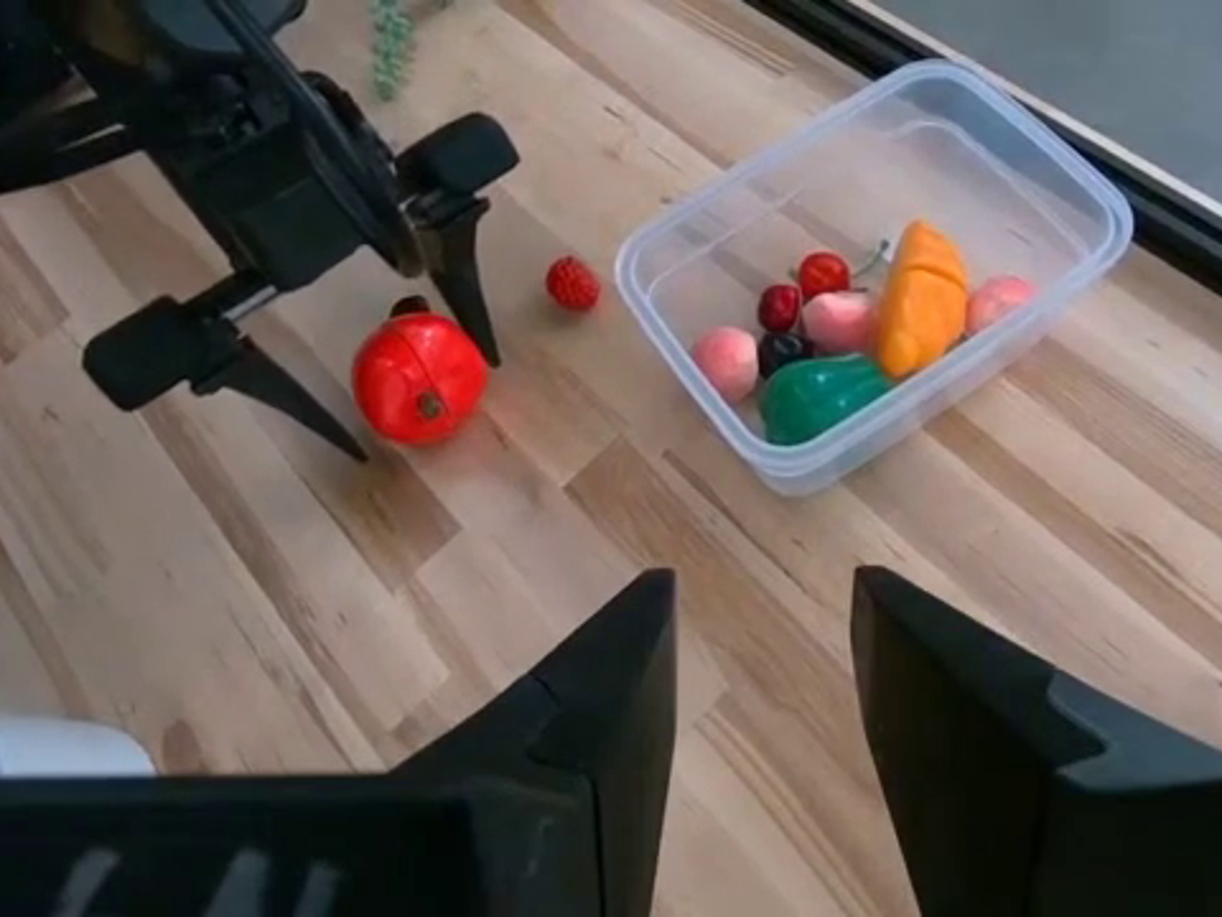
Compared to 3 cm, is the apple wider?
(a) No
(b) Yes
b
Depth reading at the apple?
(a) 36.5 cm
(b) 76.4 cm
a
Give the depth of the small red raspberry relative to the camera.
(a) 40.7 cm
(b) 87.8 cm
a
